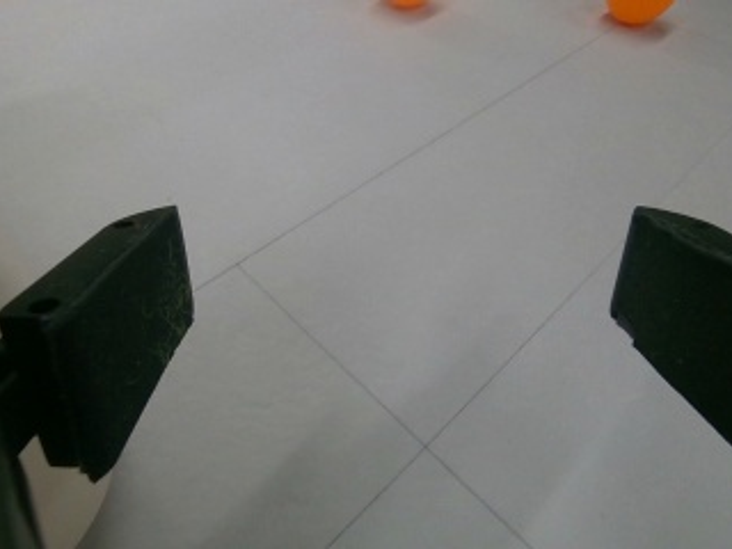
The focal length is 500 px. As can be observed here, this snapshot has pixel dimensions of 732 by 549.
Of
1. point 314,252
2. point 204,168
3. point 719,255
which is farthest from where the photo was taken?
point 204,168

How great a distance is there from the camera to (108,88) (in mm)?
259

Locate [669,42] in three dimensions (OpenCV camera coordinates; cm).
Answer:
(18.1, -13.9, 29.3)

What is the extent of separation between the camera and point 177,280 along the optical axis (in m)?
0.091

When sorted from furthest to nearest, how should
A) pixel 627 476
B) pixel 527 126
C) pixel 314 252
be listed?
pixel 527 126 → pixel 314 252 → pixel 627 476

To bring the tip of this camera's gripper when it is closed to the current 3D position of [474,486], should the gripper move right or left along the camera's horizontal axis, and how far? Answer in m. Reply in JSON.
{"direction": "right", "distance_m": 0.023}

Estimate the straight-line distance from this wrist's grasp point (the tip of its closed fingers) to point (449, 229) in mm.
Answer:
88

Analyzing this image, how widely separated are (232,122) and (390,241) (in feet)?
0.349

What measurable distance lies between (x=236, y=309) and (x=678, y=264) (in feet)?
0.422

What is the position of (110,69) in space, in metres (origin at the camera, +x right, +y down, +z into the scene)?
(-0.139, -0.112, 0.270)

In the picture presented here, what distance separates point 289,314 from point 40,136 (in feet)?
0.534

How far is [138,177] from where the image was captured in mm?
211

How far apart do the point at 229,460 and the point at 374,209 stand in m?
0.107

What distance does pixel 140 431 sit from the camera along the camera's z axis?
5.50 inches

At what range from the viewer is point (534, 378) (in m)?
0.151

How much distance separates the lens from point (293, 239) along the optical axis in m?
0.188

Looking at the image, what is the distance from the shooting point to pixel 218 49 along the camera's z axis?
0.285m

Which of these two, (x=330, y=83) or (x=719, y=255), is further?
(x=330, y=83)

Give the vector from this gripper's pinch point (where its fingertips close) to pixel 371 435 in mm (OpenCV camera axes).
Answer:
(-4, 50, 31)

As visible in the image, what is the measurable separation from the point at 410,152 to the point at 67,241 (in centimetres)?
14.3

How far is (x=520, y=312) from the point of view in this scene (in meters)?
0.166

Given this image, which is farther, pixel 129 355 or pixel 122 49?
pixel 122 49

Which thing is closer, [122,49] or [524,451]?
[524,451]

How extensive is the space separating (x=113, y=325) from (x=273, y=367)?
84 millimetres

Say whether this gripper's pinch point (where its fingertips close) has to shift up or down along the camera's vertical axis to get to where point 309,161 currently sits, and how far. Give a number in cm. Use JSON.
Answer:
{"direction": "up", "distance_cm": 4.5}

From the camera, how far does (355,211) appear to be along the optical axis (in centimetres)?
19.8

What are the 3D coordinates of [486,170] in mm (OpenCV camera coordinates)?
(52, -45, 215)
